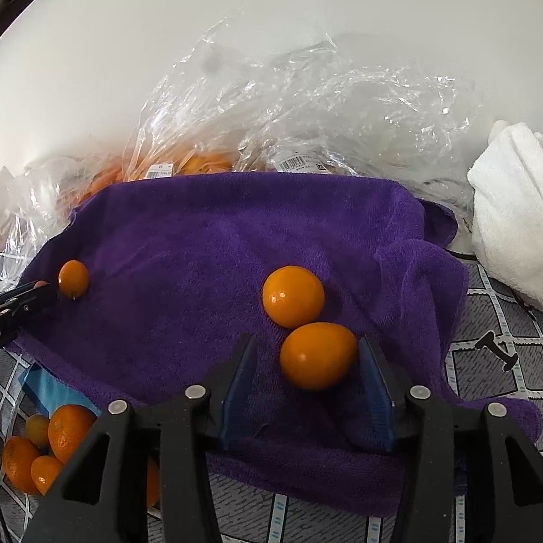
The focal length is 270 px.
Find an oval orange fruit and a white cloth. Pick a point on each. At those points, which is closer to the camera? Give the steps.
Oval orange fruit: at (317, 352), depth ≈ 11.1 cm
White cloth: at (531, 242), depth ≈ 13.3 cm
Depths: 11.1 < 13.3
Answer: oval orange fruit
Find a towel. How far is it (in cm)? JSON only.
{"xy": [179, 256], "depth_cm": 19.9}
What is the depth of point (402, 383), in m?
0.082
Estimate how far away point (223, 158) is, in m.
0.288
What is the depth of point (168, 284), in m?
0.178
